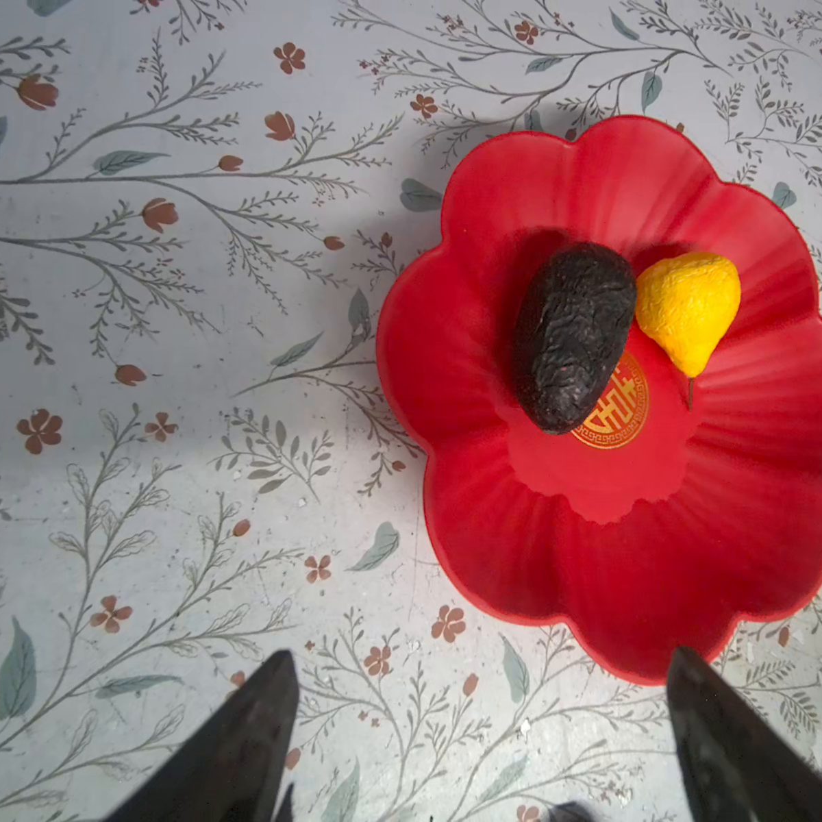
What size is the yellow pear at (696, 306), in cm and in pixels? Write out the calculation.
Real span: about 5.1 cm
Edges: (654, 264), (724, 334)
Span in the image = sqrt((724 - 654)^2 + (334 - 264)^2) = 99 px
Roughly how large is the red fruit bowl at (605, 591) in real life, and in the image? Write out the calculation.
Real span: about 24.3 cm
Edges: (517, 132), (719, 654)
Span in the image = sqrt((719 - 517)^2 + (654 - 132)^2) = 560 px
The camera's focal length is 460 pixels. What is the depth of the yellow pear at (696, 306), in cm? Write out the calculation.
Distance from the camera = focal length * real span / span in the image = 460 * 5.1 / 99 = 23.7 cm
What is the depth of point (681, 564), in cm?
24.1
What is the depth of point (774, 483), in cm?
25.3
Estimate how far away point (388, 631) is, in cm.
22.1
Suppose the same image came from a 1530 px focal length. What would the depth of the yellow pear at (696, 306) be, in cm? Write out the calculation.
Distance from the camera = focal length * real span / span in the image = 1530 * 5.1 / 99 = 78.8 cm
